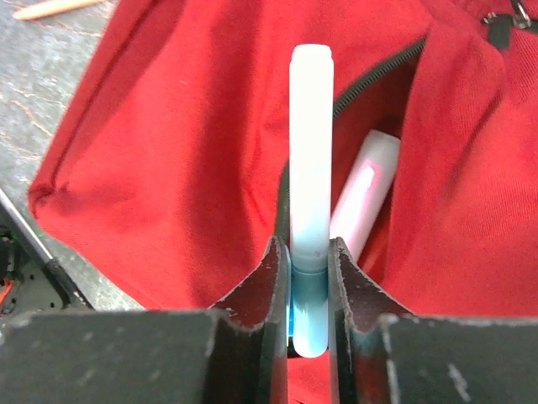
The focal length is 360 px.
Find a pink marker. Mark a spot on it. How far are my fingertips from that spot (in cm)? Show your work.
Where the fingertips would meet: pixel (311, 244), depth ≈ 15.0 cm
Pink marker: pixel (366, 195), depth ≈ 20.7 cm
Ahead = object depth − fingertip depth = 20.7 − 15.0 = 5.7 cm
Right of the fingertips ≈ 3.1 cm
Down from the fingertips ≈ -2.1 cm
Total distance = √(ahead² + right² + down²) = √(5.7² + 3.1² + (-2.1)²) = 6.8 cm
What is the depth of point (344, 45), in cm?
17.8
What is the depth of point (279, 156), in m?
0.183
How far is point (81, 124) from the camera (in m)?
0.249
